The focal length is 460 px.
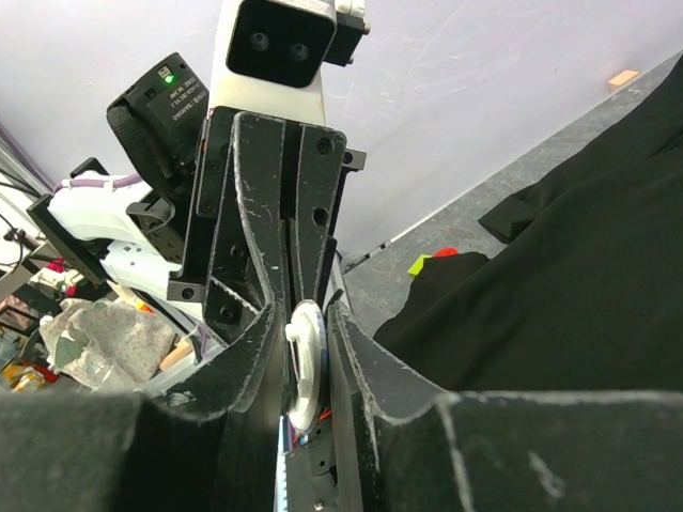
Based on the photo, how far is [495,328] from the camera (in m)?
0.453

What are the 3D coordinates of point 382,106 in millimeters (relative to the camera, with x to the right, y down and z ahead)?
(60, -225, 700)

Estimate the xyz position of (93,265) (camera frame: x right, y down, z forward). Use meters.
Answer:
(-0.281, 0.011, 0.503)

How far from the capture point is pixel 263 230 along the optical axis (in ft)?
0.608

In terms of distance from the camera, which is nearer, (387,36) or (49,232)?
(49,232)

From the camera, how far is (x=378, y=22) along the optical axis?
0.645m

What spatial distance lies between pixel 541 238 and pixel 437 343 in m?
0.153

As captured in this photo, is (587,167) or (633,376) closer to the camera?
(633,376)

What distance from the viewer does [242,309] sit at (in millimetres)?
215

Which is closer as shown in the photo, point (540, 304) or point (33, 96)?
point (540, 304)

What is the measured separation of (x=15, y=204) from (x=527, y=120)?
799 mm

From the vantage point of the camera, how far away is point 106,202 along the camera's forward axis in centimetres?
40.0

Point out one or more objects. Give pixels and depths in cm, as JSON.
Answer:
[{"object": "brooch", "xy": [305, 361], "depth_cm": 14.7}]

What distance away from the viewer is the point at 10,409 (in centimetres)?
3.2

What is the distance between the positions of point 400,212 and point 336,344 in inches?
27.16

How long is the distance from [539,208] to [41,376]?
4.622m

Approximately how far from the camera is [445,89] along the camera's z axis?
701mm

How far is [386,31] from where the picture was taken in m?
0.651
